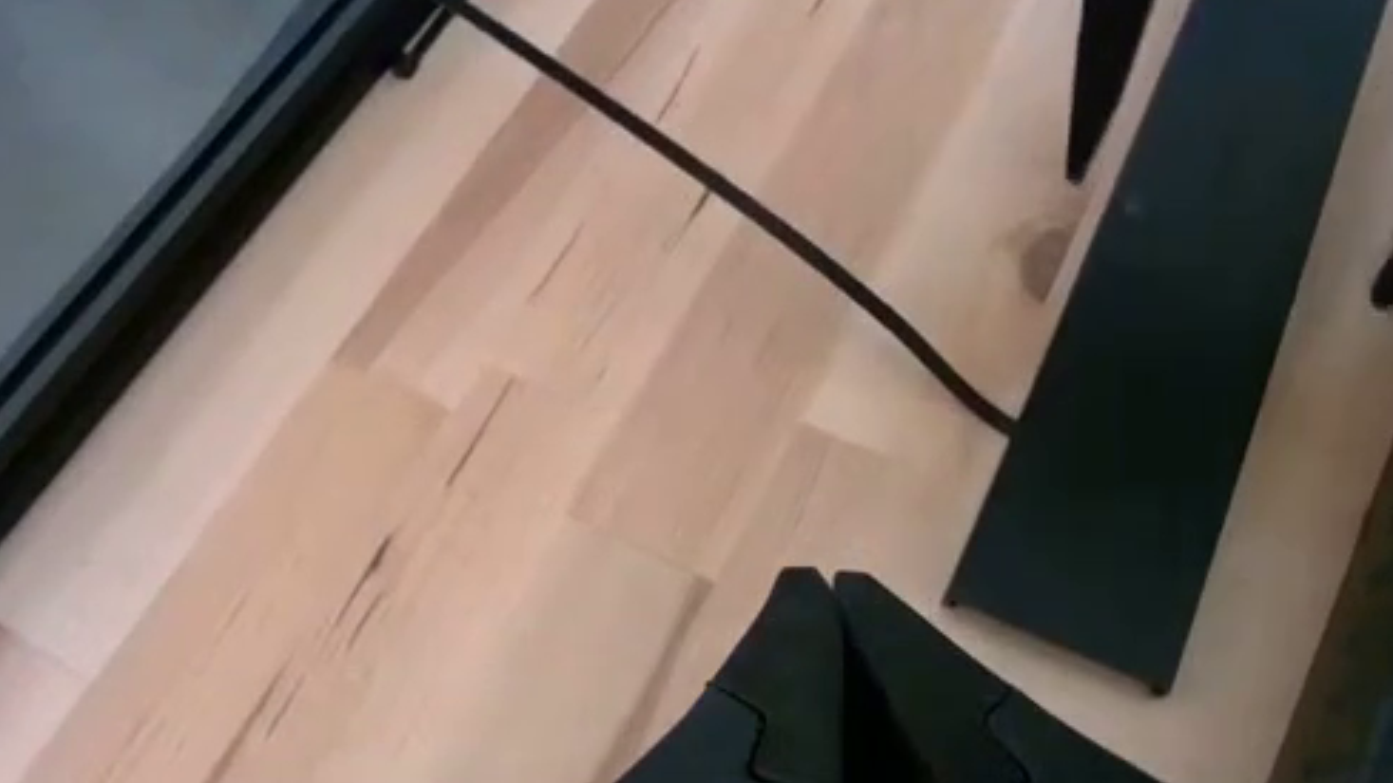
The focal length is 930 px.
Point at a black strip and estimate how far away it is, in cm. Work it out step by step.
Location: (1095, 539)
Endpoints: (1085, 254), (1287, 318)
Size in pixels = sqrt((1287 - 1085)^2 + (318 - 254)^2) = 212 px
Real size: about 5.2 cm
Distance = focal length * real size / size in pixels = 930 * 5.2 / 212 = 22.8 cm
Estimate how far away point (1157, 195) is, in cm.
25.1
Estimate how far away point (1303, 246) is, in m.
0.240
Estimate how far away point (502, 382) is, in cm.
25.1
